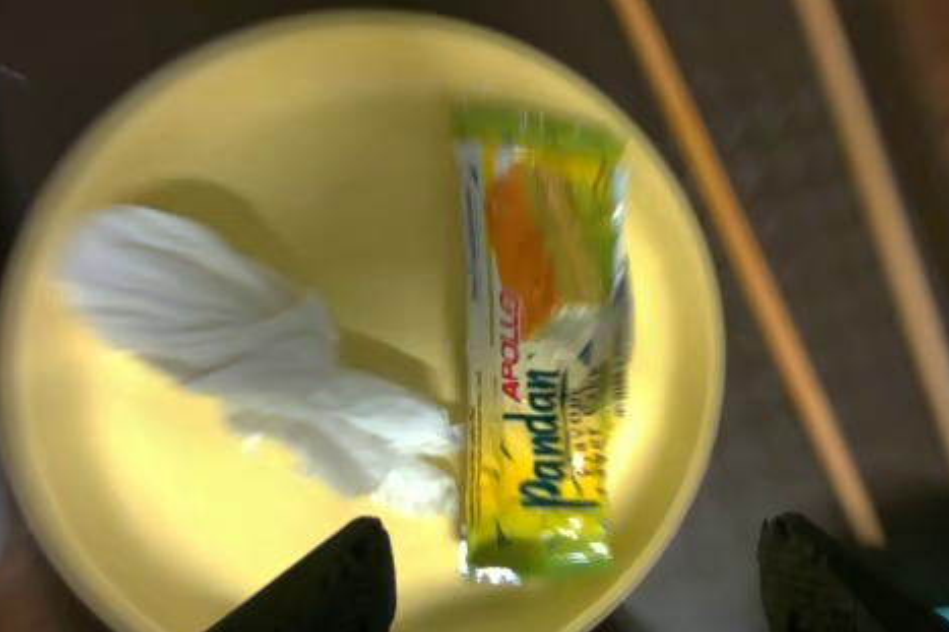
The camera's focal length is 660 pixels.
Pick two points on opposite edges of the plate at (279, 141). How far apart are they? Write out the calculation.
Actual span ≈ 18.7 cm
Edge pixels: (2, 309), (722, 376)
Apparent span = √((722 − 2)² + (376 − 309)²) = 723 px
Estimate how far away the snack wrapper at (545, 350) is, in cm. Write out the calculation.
Actual span ≈ 13.5 cm
Edge pixels: (540, 111), (550, 574)
Apparent span = √((550 − 540)² + (574 − 111)²) = 463 px
Depth = focal length × actual span / apparent span = 660 × 13.5 / 463 = 19.2 cm
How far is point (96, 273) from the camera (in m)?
0.159
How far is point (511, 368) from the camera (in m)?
0.190
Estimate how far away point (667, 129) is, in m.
0.221
